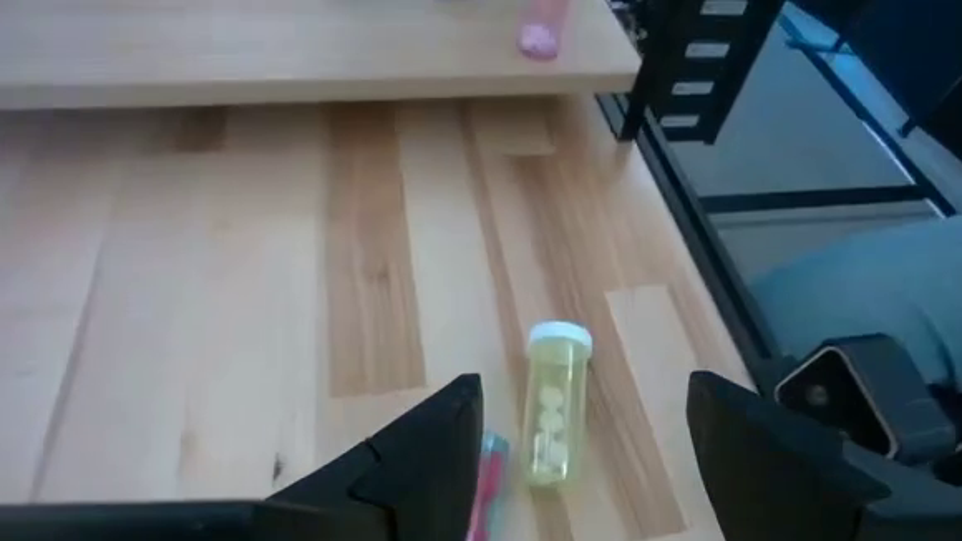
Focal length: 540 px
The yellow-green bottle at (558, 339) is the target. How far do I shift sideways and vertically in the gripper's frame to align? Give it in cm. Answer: 0.2 left, 3.0 down
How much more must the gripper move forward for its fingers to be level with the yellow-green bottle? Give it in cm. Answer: 9.9
